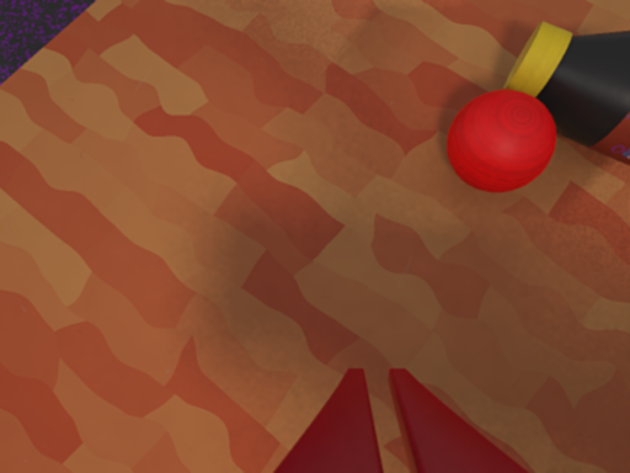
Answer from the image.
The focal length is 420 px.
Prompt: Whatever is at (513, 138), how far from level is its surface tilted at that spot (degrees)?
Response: 26

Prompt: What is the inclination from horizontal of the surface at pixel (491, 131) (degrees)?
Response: 34

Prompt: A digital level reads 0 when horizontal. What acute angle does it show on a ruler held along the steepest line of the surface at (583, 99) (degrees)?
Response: 64

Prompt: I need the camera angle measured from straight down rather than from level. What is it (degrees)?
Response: 16

